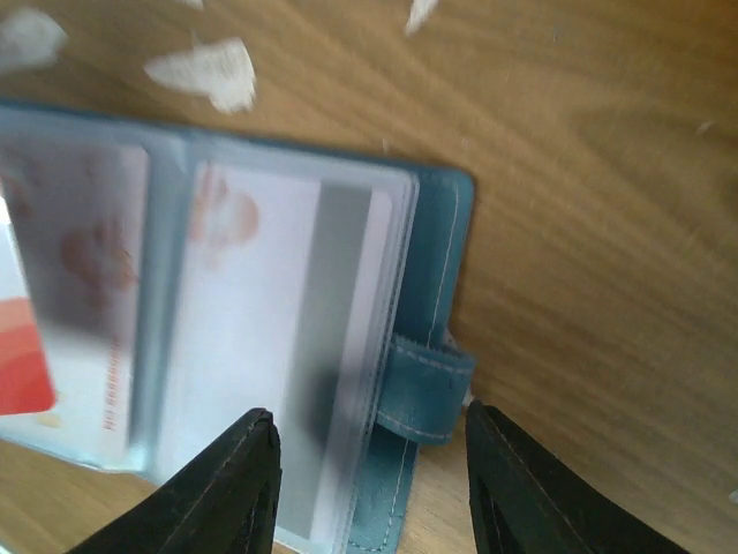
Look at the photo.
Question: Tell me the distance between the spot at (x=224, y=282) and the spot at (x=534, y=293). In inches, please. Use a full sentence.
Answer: The distance from the spot at (x=224, y=282) to the spot at (x=534, y=293) is 3.1in.

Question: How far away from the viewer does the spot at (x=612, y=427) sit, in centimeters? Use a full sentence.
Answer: The spot at (x=612, y=427) is at a depth of 10.9cm.

